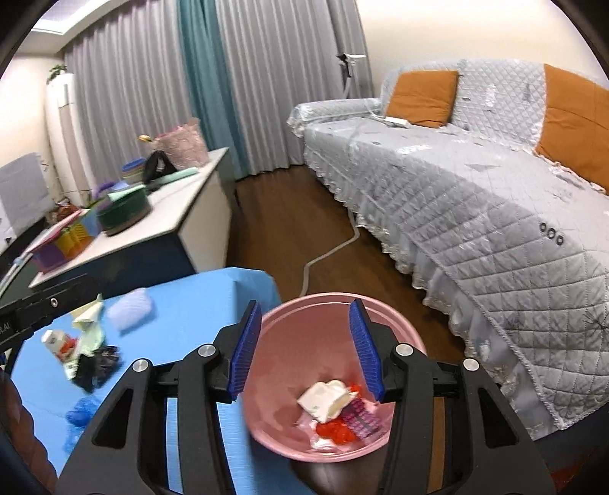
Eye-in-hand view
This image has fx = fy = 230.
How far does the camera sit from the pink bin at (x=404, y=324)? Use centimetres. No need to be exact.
29 centimetres
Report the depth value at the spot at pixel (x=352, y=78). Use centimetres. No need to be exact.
167 centimetres
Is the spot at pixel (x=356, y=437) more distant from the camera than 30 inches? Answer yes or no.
no
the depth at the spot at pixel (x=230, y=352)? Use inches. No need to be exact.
3 inches
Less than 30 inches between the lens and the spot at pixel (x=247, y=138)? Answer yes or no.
no
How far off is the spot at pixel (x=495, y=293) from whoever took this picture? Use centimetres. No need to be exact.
32 centimetres
